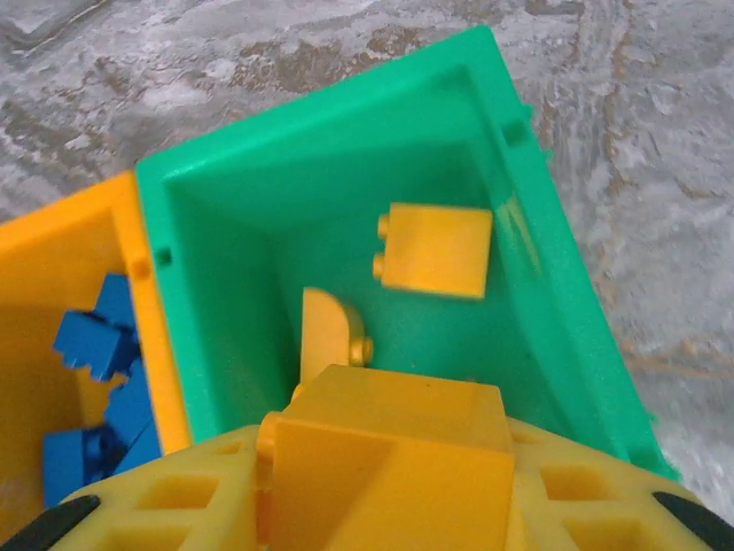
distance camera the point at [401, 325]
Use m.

~0.198 meters.

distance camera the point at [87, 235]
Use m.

~0.162 meters.

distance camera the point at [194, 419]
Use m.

~0.132 meters.

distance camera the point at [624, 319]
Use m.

~0.182 meters.

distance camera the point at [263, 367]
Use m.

~0.165 meters.

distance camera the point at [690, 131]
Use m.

~0.184 meters.

